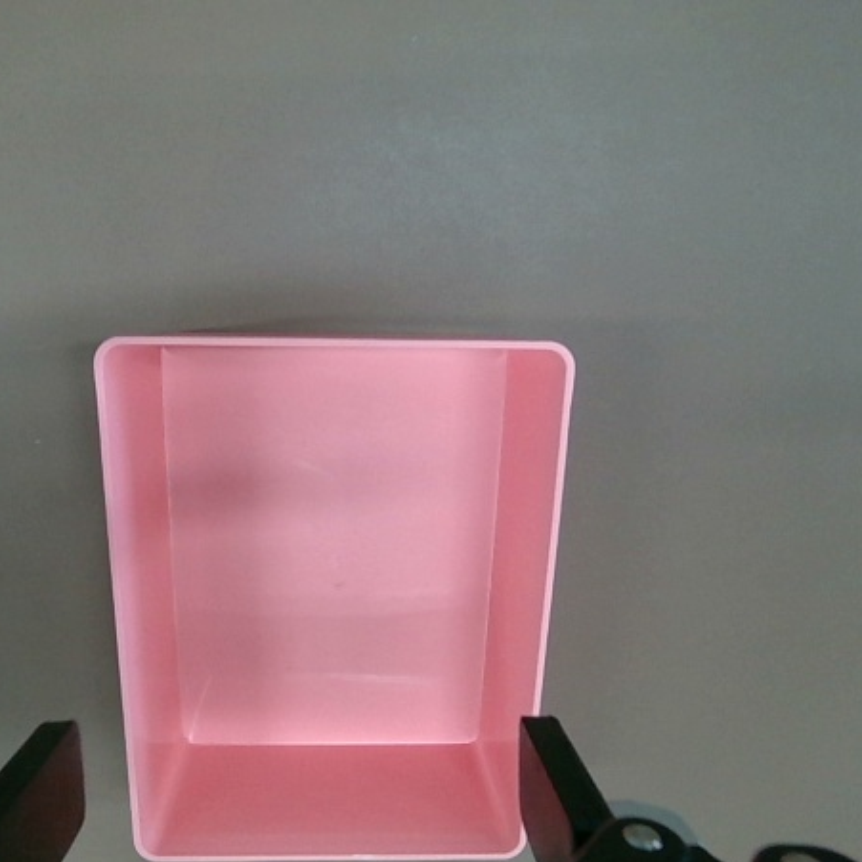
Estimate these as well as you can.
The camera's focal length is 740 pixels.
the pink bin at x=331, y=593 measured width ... 24.2 centimetres
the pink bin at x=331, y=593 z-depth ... 51.1 centimetres
